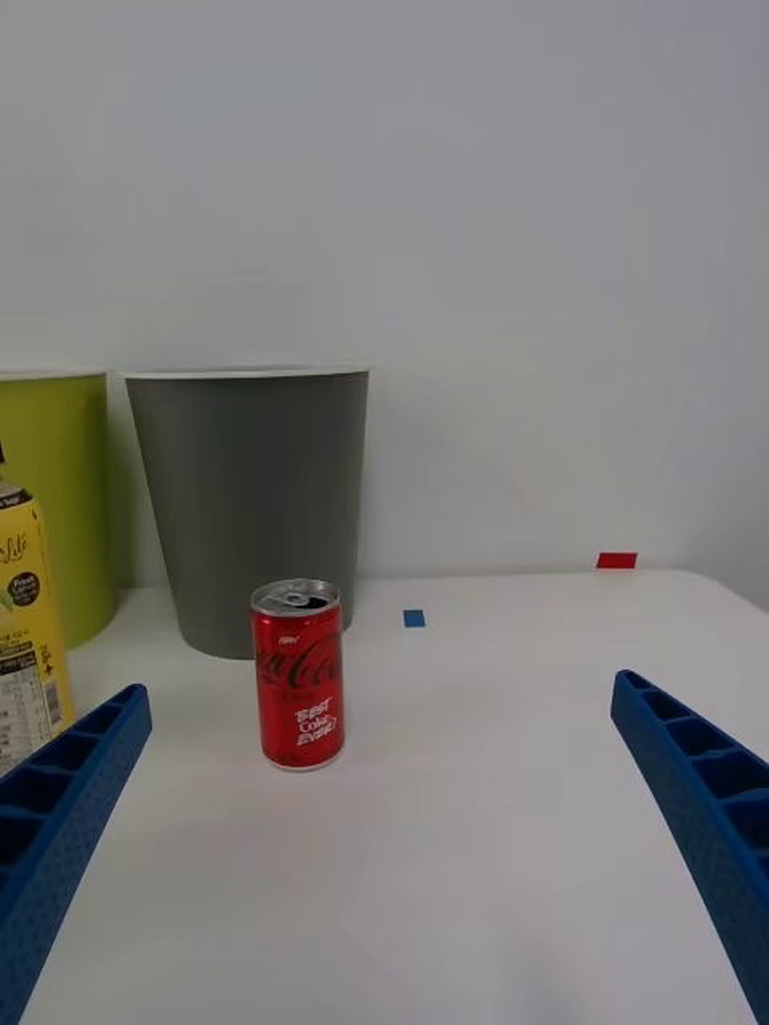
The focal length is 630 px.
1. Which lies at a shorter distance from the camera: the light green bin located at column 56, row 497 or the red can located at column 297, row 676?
The red can.
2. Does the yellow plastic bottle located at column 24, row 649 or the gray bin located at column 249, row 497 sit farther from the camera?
The gray bin.
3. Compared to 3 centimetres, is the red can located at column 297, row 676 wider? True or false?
True.
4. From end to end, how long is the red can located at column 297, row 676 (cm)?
Around 11.3 centimetres.
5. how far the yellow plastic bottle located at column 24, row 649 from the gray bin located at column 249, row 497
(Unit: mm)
Around 179 millimetres.
